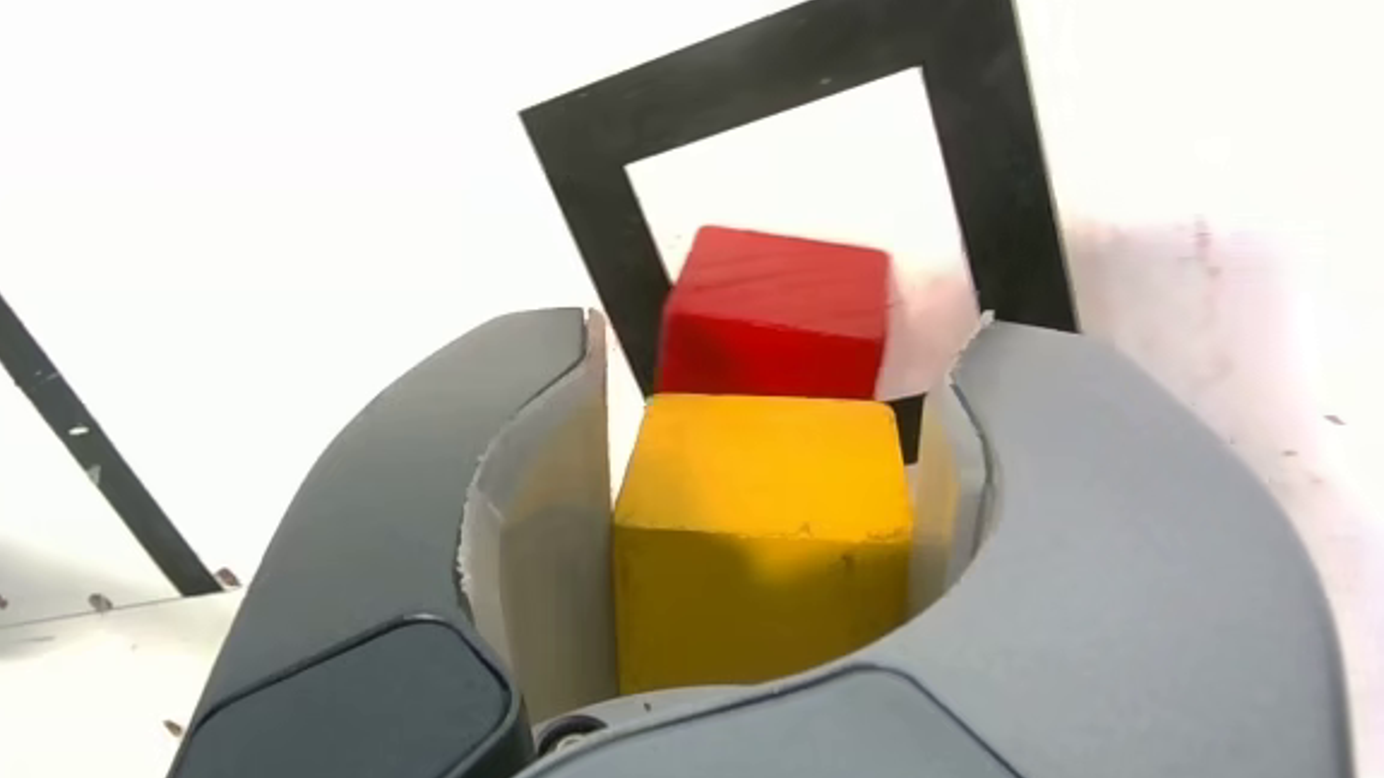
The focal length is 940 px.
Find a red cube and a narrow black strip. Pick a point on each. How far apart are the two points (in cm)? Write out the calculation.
Red cube: pixel (772, 310), depth ≈ 17.2 cm
Narrow black strip: pixel (13, 356), depth ≈ 27.9 cm
Gap across the image ≈ 20.8 cm
Depth gap = 27.9 − 17.2 = 10.7 cm
Total distance = √(gap across the image² + depth gap²) = √(20.8² + 10.7²) = 23.4 cm
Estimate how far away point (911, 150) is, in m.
0.184
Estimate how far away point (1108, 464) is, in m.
0.078
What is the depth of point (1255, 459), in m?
0.200
